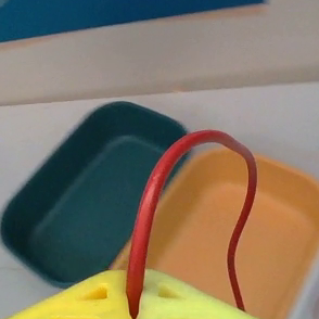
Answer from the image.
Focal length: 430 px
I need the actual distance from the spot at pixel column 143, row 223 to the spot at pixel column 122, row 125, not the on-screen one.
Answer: 52.0 cm
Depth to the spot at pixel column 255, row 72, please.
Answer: 62.1 cm
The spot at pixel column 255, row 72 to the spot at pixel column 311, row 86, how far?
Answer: 7.9 cm
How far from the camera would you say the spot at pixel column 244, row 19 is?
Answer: 55.0 cm
